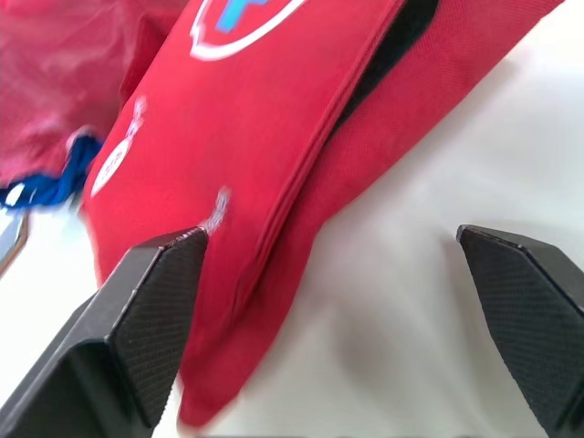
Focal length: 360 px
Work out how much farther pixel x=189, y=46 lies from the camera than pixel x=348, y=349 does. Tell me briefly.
Roughly 5.0 centimeters farther from the camera.
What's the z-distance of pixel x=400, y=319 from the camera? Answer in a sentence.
It's about 10.0 centimeters away.
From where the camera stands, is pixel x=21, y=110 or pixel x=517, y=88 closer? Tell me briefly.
Closer: pixel x=517, y=88
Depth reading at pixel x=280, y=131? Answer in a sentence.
The camera is 10.0 centimeters from pixel x=280, y=131.
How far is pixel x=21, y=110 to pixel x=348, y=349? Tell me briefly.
Looks like 29.9 centimeters.
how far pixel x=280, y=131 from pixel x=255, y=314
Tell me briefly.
Close to 5.3 centimeters.
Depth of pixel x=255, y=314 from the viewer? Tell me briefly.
Looks like 10.4 centimeters.
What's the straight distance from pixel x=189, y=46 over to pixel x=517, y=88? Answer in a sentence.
I get 12.9 centimeters.
